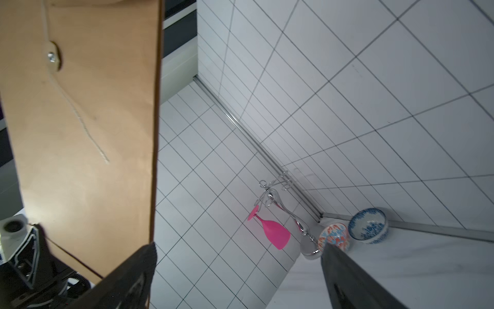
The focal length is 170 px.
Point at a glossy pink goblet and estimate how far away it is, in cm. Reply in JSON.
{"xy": [273, 232], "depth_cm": 70.7}
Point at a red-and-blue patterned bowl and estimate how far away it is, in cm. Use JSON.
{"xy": [334, 237], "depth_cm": 66.1}
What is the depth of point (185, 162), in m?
0.830
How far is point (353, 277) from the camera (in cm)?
7.1
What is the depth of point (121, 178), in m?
0.163
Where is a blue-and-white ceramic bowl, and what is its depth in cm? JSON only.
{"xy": [369, 226], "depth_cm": 57.9}
